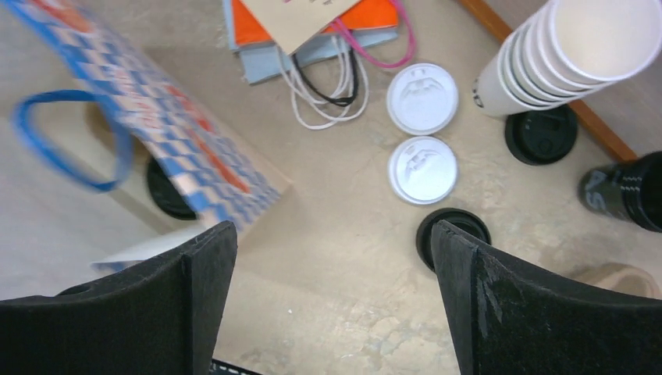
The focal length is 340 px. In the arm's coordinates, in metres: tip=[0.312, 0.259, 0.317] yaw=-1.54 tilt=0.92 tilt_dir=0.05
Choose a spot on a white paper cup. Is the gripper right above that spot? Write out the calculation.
White paper cup: pixel (600, 33)
Going straight down, the gripper lands at: (343, 208)
Gap right in the image ≈ 0.204 m
Gap up in the image ≈ 0.142 m
Image right, in the arm's axes = (cos(yaw), sin(yaw)) = (cos(-1.54), sin(-1.54)) = (0.031, -1.000)
Image up, in the arm's axes = (-sin(yaw), cos(yaw)) = (1.000, 0.031)
Move = gap right * image right + gap up * image up = 0.204 * (0.031, -1.000) + 0.142 * (1.000, 0.031) = (0.148, -0.200) m
New position = tip + move = (0.312, 0.259) + (0.148, -0.200) = (0.460, 0.059) m
Distance to move = sqrt(0.148^2 + (-0.200)^2) = 0.249 m
Lined up (within 0.02 m)? 0.249 >= 0.02, so no
